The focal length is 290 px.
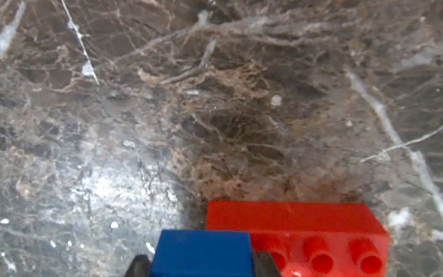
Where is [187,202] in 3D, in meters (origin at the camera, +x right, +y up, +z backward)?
(-0.015, -0.025, -0.127)

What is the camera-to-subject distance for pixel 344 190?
0.408ft

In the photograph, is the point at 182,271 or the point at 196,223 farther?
the point at 196,223

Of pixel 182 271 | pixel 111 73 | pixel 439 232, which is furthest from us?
pixel 439 232

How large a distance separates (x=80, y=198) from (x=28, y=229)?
1.19 inches

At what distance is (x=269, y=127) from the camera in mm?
116

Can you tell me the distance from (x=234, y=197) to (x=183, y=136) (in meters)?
0.03

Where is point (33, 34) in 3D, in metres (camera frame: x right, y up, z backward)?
(-0.073, 0.037, -0.105)

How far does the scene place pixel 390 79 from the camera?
4.33 inches

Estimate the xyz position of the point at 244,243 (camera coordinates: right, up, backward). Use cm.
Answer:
(0.7, -3.1, -10.0)

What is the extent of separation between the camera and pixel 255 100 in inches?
4.44

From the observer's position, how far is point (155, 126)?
0.382 ft

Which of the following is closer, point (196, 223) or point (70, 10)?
point (70, 10)

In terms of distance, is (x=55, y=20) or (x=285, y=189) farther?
(x=285, y=189)

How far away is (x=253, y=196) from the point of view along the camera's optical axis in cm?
12.6

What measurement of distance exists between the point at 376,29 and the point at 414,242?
84 mm

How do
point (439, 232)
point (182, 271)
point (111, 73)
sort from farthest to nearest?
point (439, 232)
point (111, 73)
point (182, 271)

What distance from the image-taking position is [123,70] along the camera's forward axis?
0.358 ft

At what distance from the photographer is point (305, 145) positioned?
0.389ft

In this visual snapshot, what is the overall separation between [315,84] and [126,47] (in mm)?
72

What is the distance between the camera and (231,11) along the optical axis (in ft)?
0.34

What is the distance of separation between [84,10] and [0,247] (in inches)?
4.35

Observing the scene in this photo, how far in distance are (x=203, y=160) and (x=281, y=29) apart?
2.20 inches
